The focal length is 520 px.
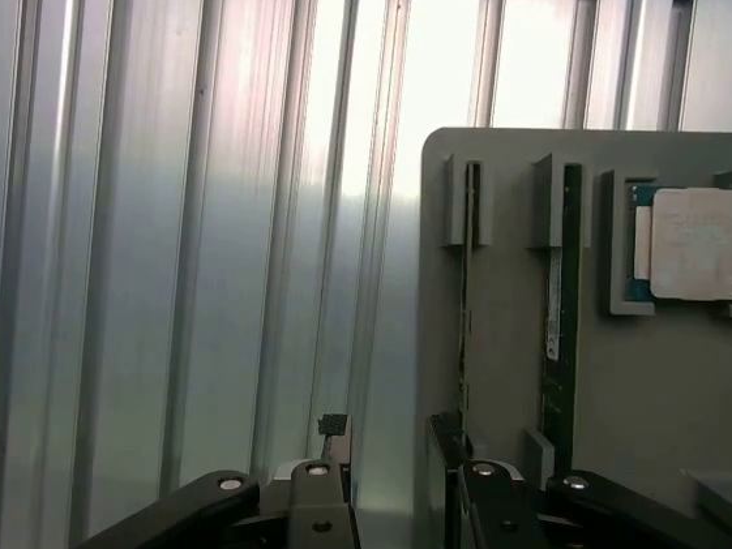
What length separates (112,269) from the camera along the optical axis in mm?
223

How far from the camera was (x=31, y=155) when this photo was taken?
223 millimetres

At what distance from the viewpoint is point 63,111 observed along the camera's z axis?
223 millimetres

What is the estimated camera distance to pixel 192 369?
222mm

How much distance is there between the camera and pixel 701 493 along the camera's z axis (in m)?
0.21

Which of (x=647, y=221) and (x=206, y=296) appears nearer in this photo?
(x=647, y=221)

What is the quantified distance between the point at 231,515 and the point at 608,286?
0.17 metres

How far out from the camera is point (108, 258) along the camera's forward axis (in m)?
0.22

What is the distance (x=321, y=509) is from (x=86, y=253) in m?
0.18

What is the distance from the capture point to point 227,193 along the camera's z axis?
0.726 feet

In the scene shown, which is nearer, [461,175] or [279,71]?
[461,175]

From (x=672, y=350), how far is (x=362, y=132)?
15.8 cm

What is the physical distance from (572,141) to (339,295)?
11.6cm

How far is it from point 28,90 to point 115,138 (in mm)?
46

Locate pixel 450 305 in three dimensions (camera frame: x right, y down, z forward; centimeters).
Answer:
(3.5, 1.3, 21.4)

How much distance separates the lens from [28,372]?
0.23 m

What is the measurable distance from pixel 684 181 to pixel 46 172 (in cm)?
27.2

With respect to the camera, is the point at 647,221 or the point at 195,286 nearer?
the point at 647,221

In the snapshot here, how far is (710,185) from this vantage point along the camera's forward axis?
210 mm

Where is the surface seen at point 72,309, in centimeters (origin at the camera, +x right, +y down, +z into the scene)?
(-12.9, 1.6, 22.4)

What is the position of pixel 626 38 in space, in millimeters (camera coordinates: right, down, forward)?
(111, -101, 218)
